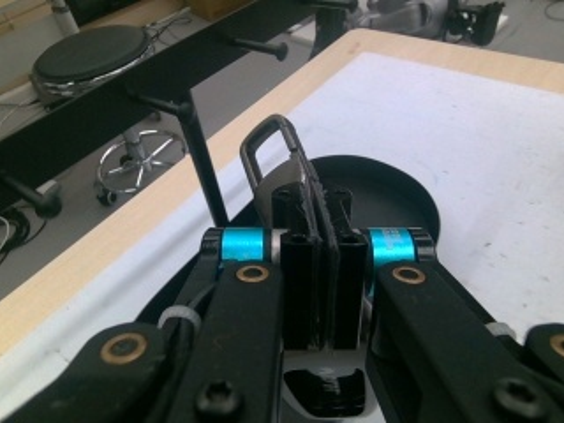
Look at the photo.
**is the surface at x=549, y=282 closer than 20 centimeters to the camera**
no

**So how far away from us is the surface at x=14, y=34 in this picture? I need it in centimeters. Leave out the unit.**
202.3

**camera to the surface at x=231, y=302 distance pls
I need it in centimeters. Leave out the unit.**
6.7

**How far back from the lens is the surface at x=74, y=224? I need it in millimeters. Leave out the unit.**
1313

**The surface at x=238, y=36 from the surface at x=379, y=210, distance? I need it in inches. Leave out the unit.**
8.0

